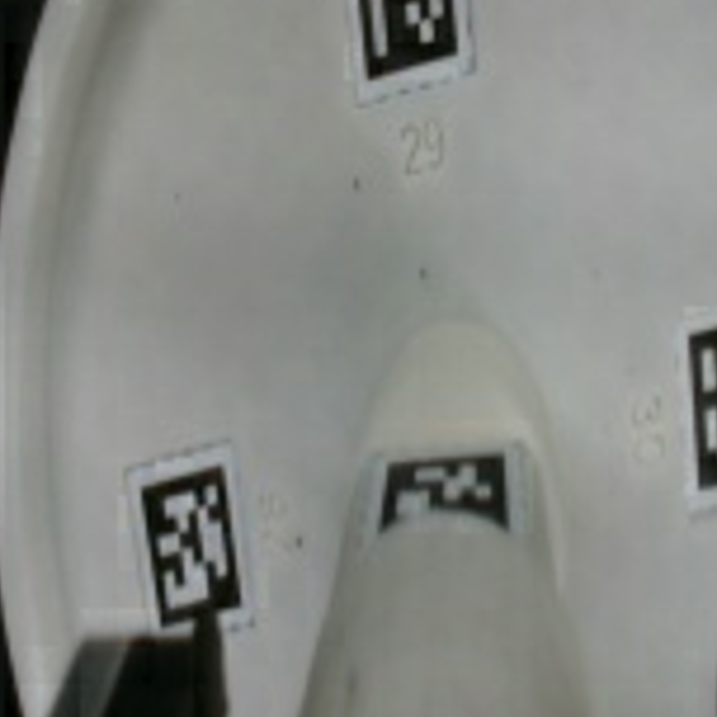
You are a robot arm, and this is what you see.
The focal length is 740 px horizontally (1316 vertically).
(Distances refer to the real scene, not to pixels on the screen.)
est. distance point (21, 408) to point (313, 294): 70 millimetres.
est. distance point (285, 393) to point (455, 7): 63 millimetres.
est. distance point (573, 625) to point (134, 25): 125 millimetres.
